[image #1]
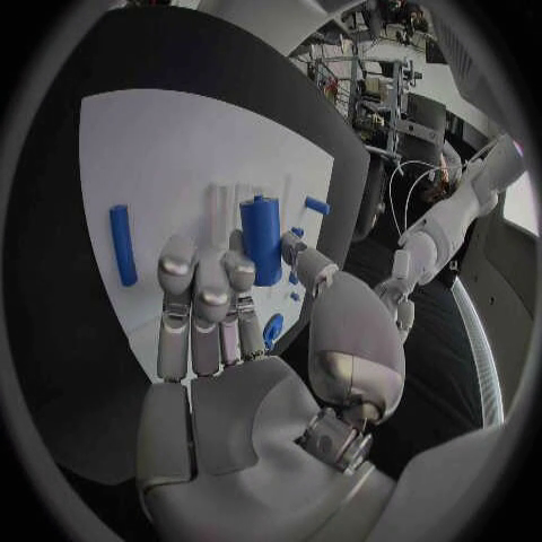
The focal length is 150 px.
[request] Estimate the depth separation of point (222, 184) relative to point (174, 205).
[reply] Roughly 2.6 cm.
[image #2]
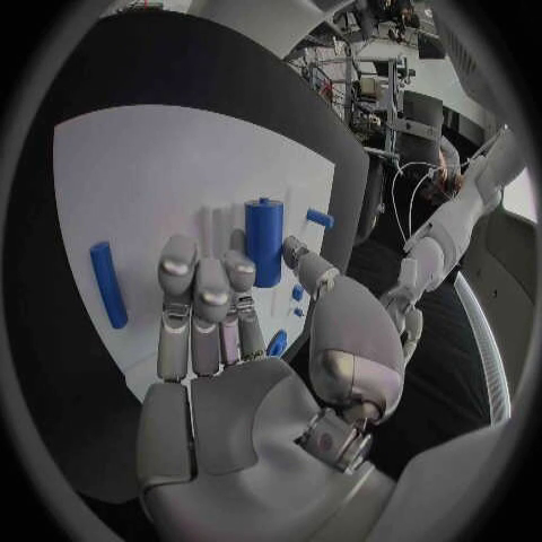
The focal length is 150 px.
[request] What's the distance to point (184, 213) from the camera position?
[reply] I'd say 10.8 cm.
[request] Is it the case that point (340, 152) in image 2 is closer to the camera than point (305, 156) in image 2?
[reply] Nope
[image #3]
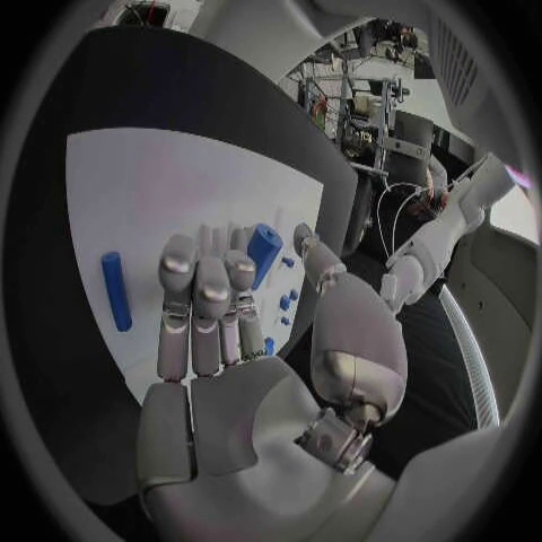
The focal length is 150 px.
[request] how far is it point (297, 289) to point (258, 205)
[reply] Straight line: 23.6 cm.
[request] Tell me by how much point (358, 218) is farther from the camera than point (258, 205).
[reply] It's 109.3 cm deeper.
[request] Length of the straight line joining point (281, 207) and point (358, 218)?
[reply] It comes to 140.1 cm.
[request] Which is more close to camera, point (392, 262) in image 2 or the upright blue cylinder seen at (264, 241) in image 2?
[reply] That would be the upright blue cylinder seen at (264, 241) in image 2.
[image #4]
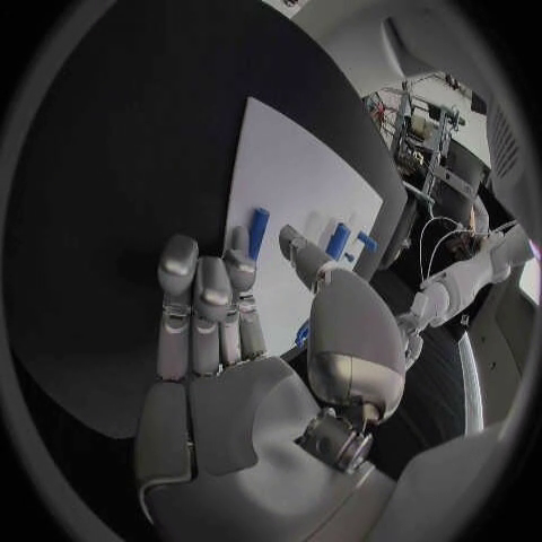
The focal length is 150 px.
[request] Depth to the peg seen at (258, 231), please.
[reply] I'd estimate 13.2 cm.
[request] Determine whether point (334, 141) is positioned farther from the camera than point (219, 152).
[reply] Yep
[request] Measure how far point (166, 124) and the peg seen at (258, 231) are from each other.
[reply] The distance is about 9.9 cm.
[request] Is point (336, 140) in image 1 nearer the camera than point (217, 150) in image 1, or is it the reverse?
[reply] That's point (217, 150) in image 1.
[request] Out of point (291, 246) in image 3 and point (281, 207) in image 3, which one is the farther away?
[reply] I think point (291, 246) in image 3.
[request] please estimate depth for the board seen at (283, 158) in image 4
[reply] Looks like 12.5 cm.
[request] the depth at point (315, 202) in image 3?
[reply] I'd say 29.9 cm.
